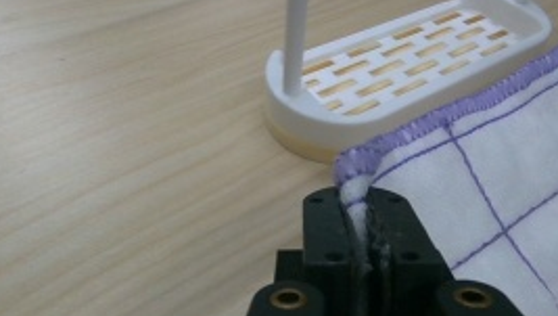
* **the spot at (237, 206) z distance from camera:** 0.184 m
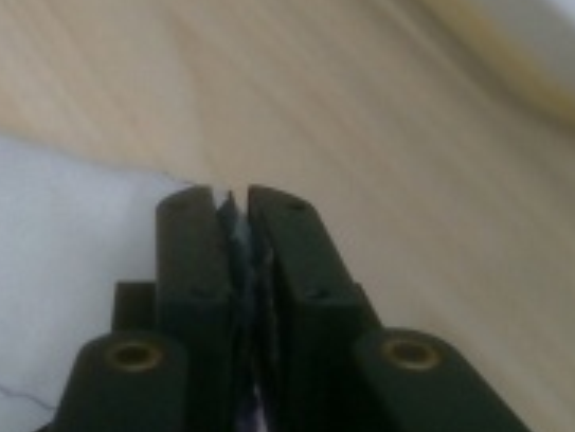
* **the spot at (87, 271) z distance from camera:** 0.133 m
